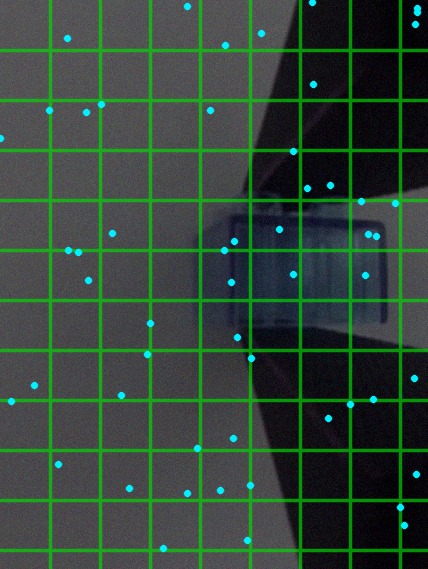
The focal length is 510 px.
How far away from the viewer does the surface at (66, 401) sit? around 10.8 cm
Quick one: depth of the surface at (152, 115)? around 11.5 cm
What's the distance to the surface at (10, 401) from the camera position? around 10.5 cm
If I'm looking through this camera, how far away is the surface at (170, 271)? around 11.5 cm
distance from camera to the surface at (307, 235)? around 9.8 cm
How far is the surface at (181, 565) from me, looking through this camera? around 11.3 cm
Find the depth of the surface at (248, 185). around 9.7 cm
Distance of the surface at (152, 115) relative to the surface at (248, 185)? around 3.4 cm
